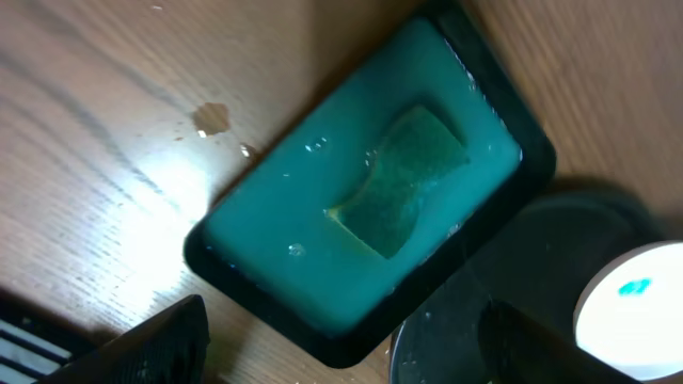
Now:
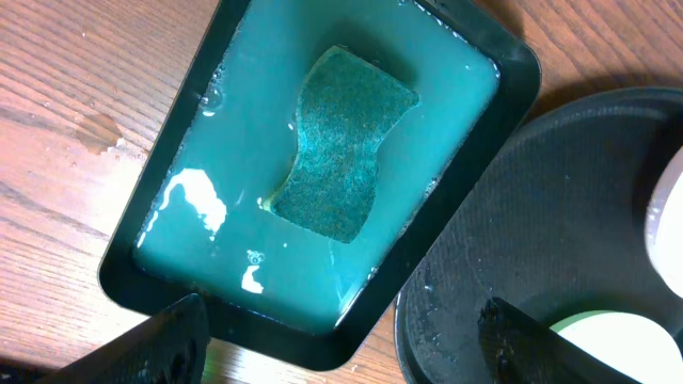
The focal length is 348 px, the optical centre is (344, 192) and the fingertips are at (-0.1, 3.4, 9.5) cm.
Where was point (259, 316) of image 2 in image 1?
[286, 307]
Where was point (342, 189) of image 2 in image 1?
[398, 214]
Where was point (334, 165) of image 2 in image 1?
[398, 195]
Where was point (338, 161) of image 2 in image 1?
[402, 192]
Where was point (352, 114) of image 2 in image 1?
[423, 159]
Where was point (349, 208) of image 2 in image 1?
[398, 231]
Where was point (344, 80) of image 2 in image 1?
[424, 133]
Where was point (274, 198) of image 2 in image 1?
[343, 211]
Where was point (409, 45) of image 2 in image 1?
[467, 122]
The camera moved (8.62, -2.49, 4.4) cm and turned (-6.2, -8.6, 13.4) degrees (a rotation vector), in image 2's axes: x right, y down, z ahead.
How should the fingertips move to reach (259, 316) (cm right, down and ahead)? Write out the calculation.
Match in image 1: (286, 307)
Lens distortion: small
Without the rotation = (286, 307) rotated by (6.2, 8.6, -13.4) degrees = (362, 270)
Disparity in x = 362 - 259 = 103 px
Pixels from centre = 362 - 344 = 18 px
Depth = (focal length * move right - pixels from centre * move ahead) / disparity = (348 * 8.62 - 18 * 4.4) / 103 = (2999.76 - 79.2) / 103 = 2920.56 / 103 = 28.4 cm
Right of the camera = (x - centre x) * depth / focal length = (259 - 344) * 28.4 / 348 = -6.9 cm
Down from the camera = (y - centre y) * depth / focal length = (316 - 192) * 28.4 / 348 = 10.1 cm
Offset = (right, down, depth) - fingertips = (-6.9, 10.1, 28.4) - (-0.1, 3.4, 9.5) = (-6.8, 6.7, 18.9) cm
Between the fingers? no
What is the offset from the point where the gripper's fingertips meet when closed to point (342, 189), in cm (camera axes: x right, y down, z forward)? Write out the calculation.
Match in image 1: (398, 214)
Lens distortion: small
Without the rotation = (398, 214) rotated by (6.2, 8.6, -13.4) degrees = (452, 157)
Disparity in x = 452 - 342 = 110 px
Pixels from centre = 452 - 344 = 108 px
Depth = (focal length * move right - pixels from centre * move ahead) / disparity = (348 * 8.62 - 108 * 4.4) / 110 = (2999.76 - 475.2) / 110 = 2524.56 / 110 = 23.0 cm
Right of the camera = (x - centre x) * depth / focal length = (342 - 344) * 23.0 / 348 = -0.1 cm
Down from the camera = (y - centre y) * depth / focal length = (189 - 192) * 23.0 / 348 = -0.2 cm
Offset = (right, down, depth) - fingertips = (-0.1, -0.2, 23.0) - (-0.1, 3.4, 9.5) = (0.0, -3.6, 13.5) cm
Between the fingers? no
